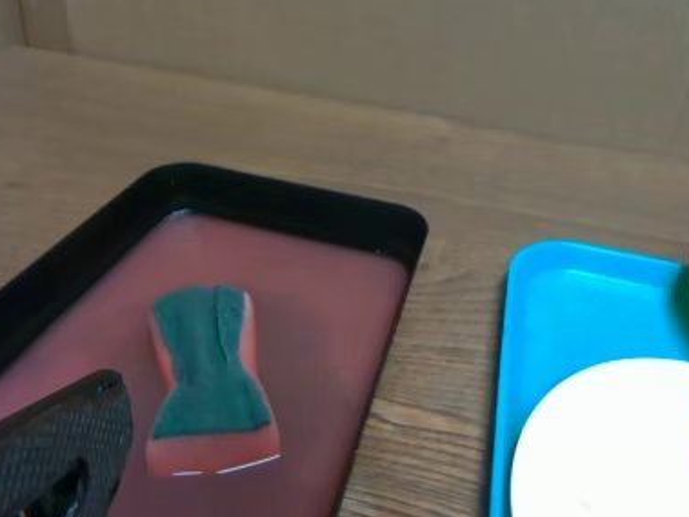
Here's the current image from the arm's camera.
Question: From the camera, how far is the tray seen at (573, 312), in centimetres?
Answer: 37.2 centimetres

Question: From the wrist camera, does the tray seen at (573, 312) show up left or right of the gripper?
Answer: Right

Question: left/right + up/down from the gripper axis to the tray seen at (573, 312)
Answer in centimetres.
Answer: 9.8 centimetres to the right, then 15.8 centimetres down

